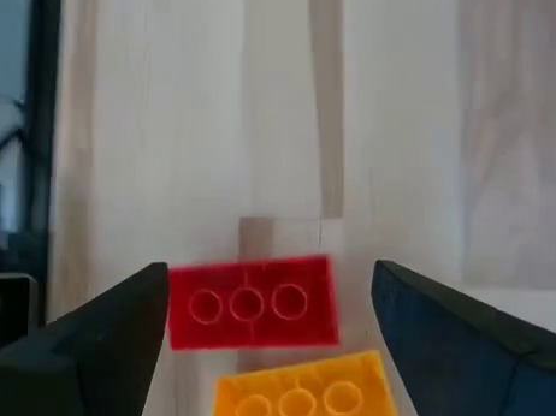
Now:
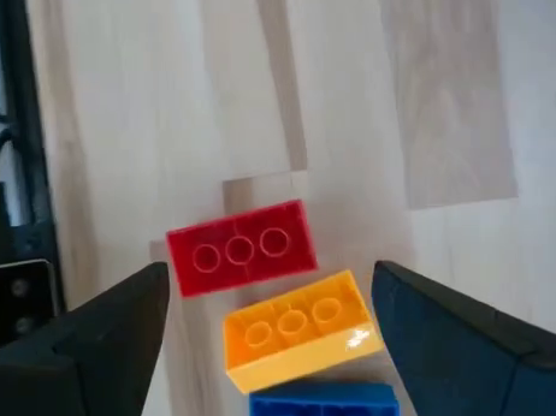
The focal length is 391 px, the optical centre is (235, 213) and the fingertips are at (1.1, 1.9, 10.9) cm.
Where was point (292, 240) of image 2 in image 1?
[311, 303]
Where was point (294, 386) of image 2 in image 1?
out of view
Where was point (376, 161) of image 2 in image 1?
[426, 223]
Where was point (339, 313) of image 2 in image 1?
[359, 406]
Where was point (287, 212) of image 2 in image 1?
[310, 267]
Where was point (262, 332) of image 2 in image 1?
[260, 409]
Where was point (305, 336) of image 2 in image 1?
out of view
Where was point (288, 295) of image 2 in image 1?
[297, 367]
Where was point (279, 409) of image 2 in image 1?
out of view
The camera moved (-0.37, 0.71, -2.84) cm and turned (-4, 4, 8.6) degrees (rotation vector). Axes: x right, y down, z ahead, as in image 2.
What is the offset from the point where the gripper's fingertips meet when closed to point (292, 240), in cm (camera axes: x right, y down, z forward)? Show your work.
In image 1: (311, 303)
Lens distortion: small
With the camera's turn undone = (311, 303) rotated by (4, -4, -8.6) degrees = (293, 264)
Shift in y = 264 - 240 = 24 px
Pixels from centre = 264 - 213 = 51 px
Depth = (focal length · move down - pixels from centre · move ahead) / shift = (391 · 0.71 - 51 · (-2.84)) / 24 = (277.61 - (-144.84)) / 24 = 422.45 / 24 = 17.6 cm
Right of the camera = (x - centre x) · depth / focal length = (292 - 235) · 17.6 / 391 = 2.6 cm
Down from the camera = (y - centre y) · depth / focal length = (240 - 213) · 17.6 / 391 = 1.2 cm
Offset = (right, down, depth) - fingertips = (2.6, 1.2, 17.6) - (1.1, 1.9, 10.9) = (1.5, -0.7, 6.7) cm
Would the fingertips close on that exact spot? no
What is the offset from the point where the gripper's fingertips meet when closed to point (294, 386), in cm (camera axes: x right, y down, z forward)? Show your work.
In image 1: out of view, so can't triangulate
Estimated depth ≈ 18.4 cm
Right of the camera = (x - centre x) · depth / focal length = (294 - 235) · 18.4 / 391 = 2.8 cm
Down from the camera = (y - centre y) · depth / focal length = (386 - 213) · 18.4 / 391 = 8.1 cm
Offset = (right, down, depth) - fingertips = (2.8, 8.1, 18.4) - (1.1, 1.9, 10.9) = (1.7, 6.2, 7.5) cm
Would the fingertips close on that exact spot? no
